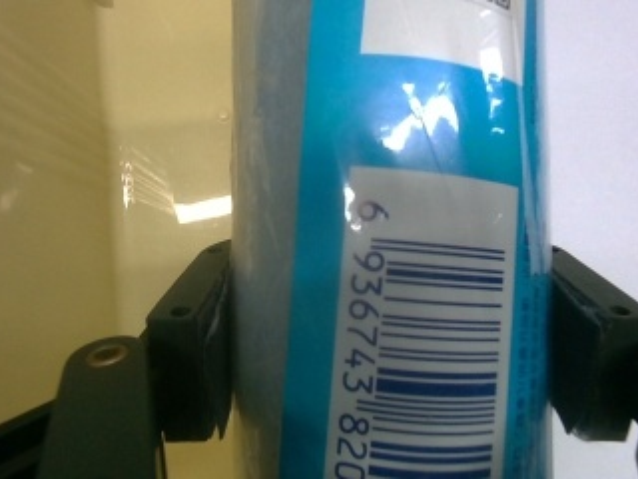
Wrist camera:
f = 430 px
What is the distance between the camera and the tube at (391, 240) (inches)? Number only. 2.5
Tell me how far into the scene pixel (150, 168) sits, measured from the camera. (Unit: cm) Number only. 26.7
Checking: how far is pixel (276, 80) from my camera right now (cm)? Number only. 6.7
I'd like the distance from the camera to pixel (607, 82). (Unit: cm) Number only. 30.9
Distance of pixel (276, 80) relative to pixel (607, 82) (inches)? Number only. 13.4
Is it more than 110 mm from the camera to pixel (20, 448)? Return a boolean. false
